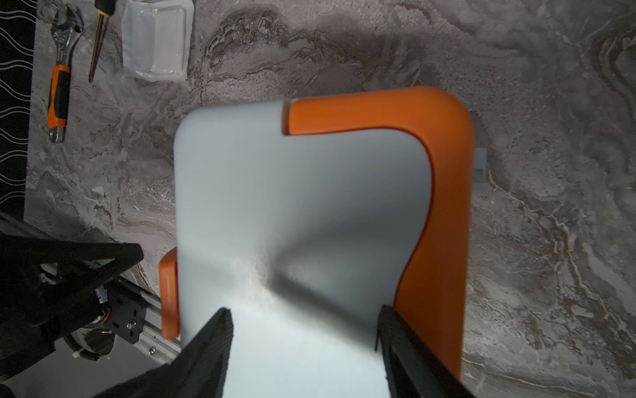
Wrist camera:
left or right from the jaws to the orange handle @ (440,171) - Right
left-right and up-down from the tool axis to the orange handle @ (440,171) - 5.0 cm right, 5.7 cm up
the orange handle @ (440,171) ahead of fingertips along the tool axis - 1.8 cm
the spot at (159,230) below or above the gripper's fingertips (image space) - Above
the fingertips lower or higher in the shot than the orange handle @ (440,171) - Lower
